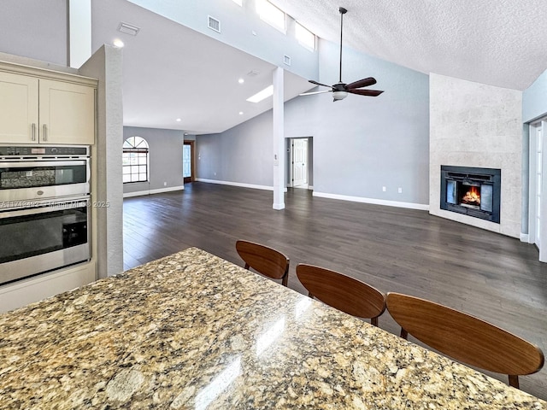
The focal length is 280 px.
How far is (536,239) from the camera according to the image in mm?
4180

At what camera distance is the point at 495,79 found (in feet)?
14.0

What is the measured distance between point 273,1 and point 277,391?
23.9 feet

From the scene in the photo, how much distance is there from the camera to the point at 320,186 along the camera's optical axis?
903 cm

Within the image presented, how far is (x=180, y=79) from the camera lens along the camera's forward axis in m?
6.39

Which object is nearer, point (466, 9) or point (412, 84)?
point (466, 9)

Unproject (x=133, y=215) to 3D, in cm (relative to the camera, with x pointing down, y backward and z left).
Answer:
(24, -649, 320)

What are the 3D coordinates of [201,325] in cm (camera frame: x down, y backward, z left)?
(38, -89, 23)

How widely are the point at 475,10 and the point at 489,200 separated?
357 centimetres

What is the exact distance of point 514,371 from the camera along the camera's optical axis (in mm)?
906

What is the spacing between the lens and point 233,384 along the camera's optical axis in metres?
0.65

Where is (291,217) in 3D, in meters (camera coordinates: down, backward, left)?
(0.28, -6.31, -0.39)

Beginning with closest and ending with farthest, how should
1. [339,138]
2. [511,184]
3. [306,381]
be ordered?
1. [306,381]
2. [511,184]
3. [339,138]

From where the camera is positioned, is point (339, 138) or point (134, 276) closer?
point (134, 276)

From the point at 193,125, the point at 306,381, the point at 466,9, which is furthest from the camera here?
the point at 193,125

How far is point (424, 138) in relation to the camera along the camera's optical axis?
687cm

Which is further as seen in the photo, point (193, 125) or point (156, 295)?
point (193, 125)

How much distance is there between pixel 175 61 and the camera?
18.4ft

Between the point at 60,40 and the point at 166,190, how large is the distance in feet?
24.5

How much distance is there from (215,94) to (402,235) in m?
5.93

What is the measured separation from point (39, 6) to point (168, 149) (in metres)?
7.42

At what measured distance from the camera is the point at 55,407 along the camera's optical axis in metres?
0.59

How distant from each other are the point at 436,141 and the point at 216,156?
9003 mm
